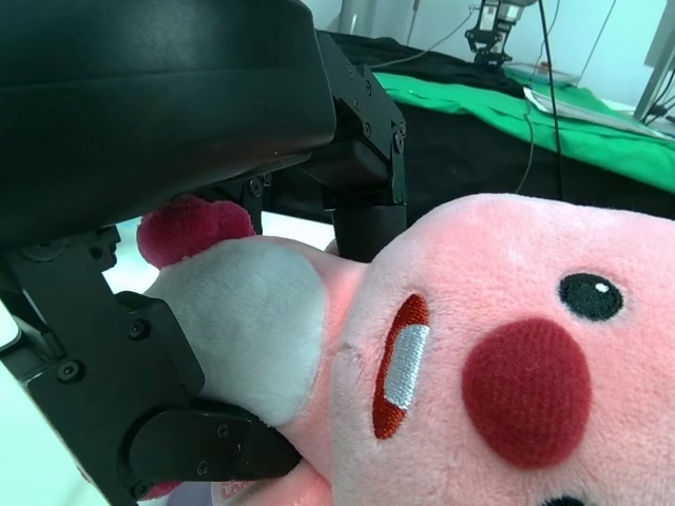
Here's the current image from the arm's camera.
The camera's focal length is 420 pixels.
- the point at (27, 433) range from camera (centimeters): 20.1
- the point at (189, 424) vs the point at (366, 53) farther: point at (366, 53)
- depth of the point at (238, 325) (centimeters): 9.5
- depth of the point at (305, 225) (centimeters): 46.3
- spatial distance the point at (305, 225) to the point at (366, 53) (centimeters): 62.6
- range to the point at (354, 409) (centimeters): 8.6
